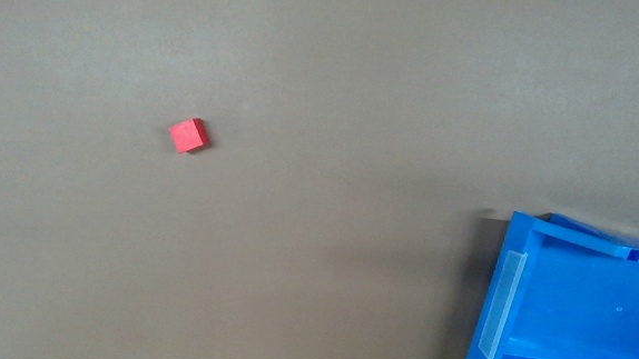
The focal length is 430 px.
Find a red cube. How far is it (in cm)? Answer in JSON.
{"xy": [188, 136], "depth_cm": 54.9}
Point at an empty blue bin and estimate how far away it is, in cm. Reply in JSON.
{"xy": [583, 231], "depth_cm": 51.3}
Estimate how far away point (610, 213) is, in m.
0.57
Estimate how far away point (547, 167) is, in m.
0.56
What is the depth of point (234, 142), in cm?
58.1
